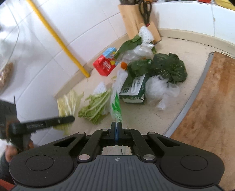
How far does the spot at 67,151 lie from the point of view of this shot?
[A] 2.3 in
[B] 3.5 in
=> [A] 2.3 in
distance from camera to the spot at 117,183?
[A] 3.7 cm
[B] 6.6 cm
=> [A] 3.7 cm
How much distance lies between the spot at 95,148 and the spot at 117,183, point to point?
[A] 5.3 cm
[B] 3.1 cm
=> [B] 3.1 cm
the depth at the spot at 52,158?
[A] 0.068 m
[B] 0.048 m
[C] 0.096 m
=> [B] 0.048 m
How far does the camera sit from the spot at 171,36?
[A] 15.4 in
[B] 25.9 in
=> [A] 15.4 in
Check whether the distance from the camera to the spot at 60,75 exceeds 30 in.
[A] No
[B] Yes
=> [A] No
